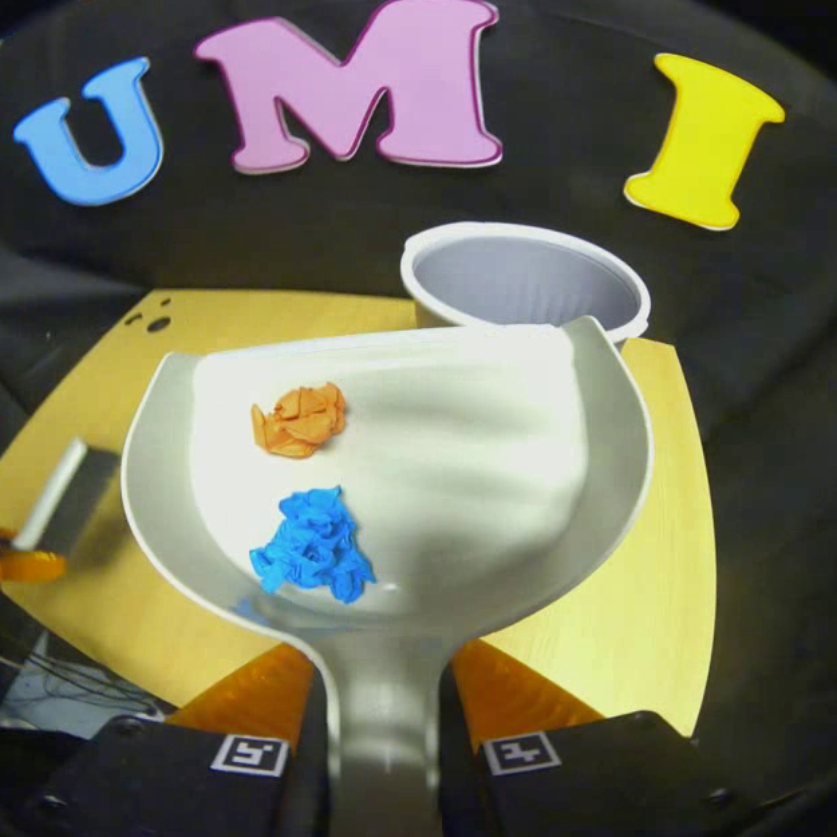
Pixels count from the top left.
**How long would a straight line from the worktop at (660, 593) to the white plastic dustpan at (458, 474) be?
(A) 0.303 meters (B) 0.171 meters**
(A) 0.303 meters

**Estimate how far from the lens the worktop at (660, 593) is.
(A) 2.437 meters (B) 0.305 meters (C) 1.219 meters (D) 0.609 meters**
(B) 0.305 meters

**Would a 0.09 meters slot accommodate the smaller orange scrap at (297, 419) widthwise?
(A) No (B) Yes**
(B) Yes

**Depth to the blue scrap at (315, 544), please.
(A) 0.148 meters (B) 0.100 meters (C) 0.045 meters (D) 0.067 meters**
(A) 0.148 meters

